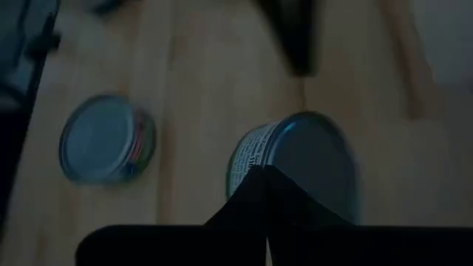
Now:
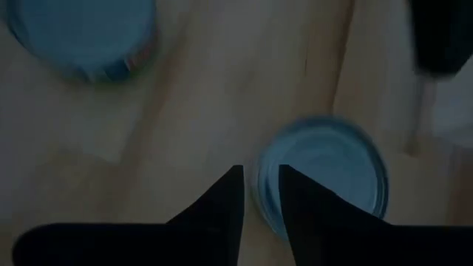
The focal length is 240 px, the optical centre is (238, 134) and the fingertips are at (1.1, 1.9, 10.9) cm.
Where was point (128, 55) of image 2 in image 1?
[127, 154]
